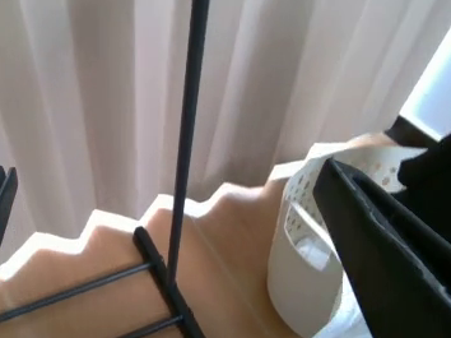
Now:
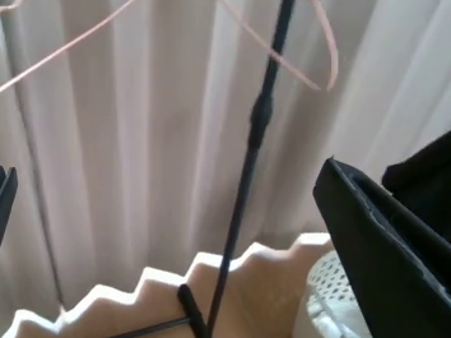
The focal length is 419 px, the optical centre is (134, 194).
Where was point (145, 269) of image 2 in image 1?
[93, 213]
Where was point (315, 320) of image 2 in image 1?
[296, 245]
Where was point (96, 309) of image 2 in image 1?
[37, 265]
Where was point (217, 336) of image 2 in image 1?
[180, 278]
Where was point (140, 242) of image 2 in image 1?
[80, 177]
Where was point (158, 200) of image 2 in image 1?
[95, 120]
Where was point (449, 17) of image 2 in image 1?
out of view
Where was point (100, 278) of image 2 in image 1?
[37, 227]
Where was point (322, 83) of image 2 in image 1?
out of view
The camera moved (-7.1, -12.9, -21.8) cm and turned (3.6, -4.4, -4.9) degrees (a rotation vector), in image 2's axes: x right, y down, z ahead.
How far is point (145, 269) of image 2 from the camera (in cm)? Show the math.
Match in image 1: (93, 213)
Lens distortion: small
Without the rotation = (93, 213) rotated by (-3.6, 4.4, 4.9) degrees = (123, 237)
Disparity in y = 237 - 269 = -32 px
Pixels from centre = 237 - 194 = 43 px
Depth = (focal length × move down - pixels from centre × move ahead) / disparity = (419 × (-12.9) - 43 × (-21.8)) / (-32) = (-5405.1 - (-937.4)) / (-32) = -4467.7 / (-32) = 139.6 cm
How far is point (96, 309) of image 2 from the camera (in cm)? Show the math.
Match in image 1: (37, 265)
Lens distortion: small
Without the rotation = (37, 265) rotated by (-3.6, 4.4, 4.9) degrees = (63, 284)
Disparity in x = 63 - 96 = -33 px
Pixels from centre = 63 - 134 = -71 px
Depth = (focal length × move right - pixels from centre × move ahead) / disparity = (419 × (-7.1) - (-71) × (-21.8)) / (-33) = (-2974.9 - 1547.8) / (-33) = -4522.7 / (-33) = 137.1 cm
